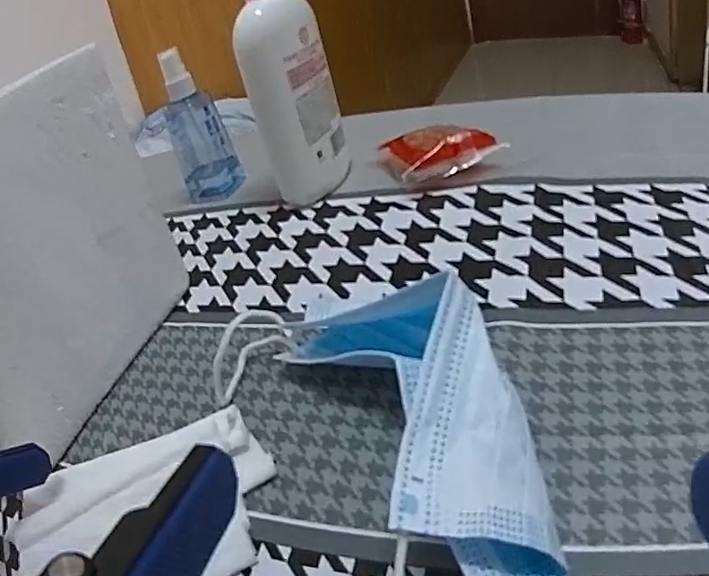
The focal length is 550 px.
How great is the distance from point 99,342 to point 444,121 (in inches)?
12.65

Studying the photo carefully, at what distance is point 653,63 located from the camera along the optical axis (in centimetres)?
259.7

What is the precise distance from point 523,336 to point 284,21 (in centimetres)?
24.3

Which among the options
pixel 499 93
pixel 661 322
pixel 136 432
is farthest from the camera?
pixel 499 93

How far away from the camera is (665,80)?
237.2 cm

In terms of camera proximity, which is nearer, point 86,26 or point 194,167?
point 194,167

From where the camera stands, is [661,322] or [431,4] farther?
[431,4]

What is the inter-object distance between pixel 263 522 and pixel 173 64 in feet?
1.120

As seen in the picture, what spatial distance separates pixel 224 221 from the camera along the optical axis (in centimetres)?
40.3

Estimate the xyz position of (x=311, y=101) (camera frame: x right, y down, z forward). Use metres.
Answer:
(-0.032, -0.123, 0.353)

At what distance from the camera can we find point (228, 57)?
1.467 meters

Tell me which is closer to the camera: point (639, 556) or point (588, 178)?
point (639, 556)

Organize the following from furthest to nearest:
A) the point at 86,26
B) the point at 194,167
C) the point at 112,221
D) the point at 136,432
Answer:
1. the point at 86,26
2. the point at 194,167
3. the point at 112,221
4. the point at 136,432

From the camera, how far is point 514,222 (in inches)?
11.77

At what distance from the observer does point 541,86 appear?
2.596 m

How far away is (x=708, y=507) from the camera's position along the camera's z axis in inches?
3.34

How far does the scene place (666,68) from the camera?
2.429 meters

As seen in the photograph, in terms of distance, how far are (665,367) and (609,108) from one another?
283 mm

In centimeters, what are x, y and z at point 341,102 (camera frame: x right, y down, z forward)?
(-5.8, -59.8, 171.8)

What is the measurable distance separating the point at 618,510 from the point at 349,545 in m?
0.092

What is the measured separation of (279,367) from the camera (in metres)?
0.258

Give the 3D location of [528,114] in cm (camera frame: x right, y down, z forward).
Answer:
(13.8, -14.4, 41.9)

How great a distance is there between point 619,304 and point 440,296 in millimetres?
97
